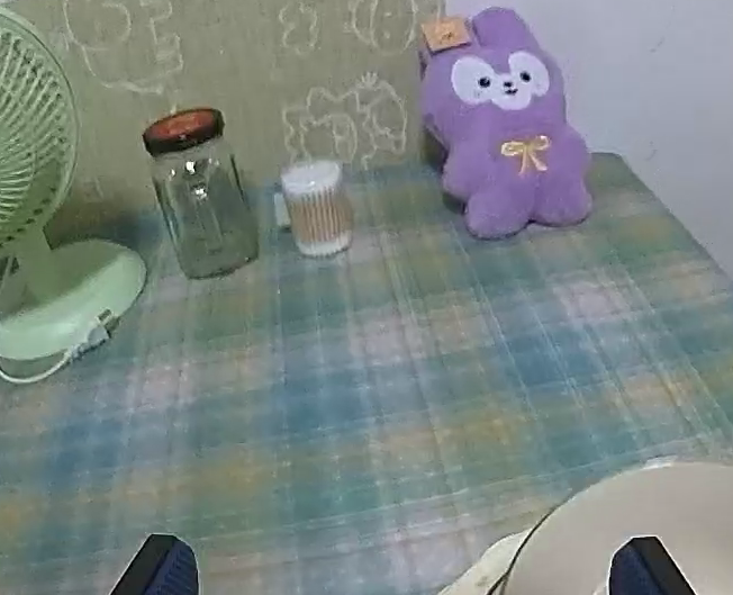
> Roughly how far is the spot at pixel (135, 226) from the spot at pixel (641, 469) in the actual scene, in m? Format: JSON
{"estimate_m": 0.616}
> Where in the image can you see the table? Format: JSON
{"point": [362, 385]}
> Any idea how far the spot at pixel (711, 181) is from the spot at pixel (688, 108), in m? Format: JSON
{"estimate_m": 0.111}
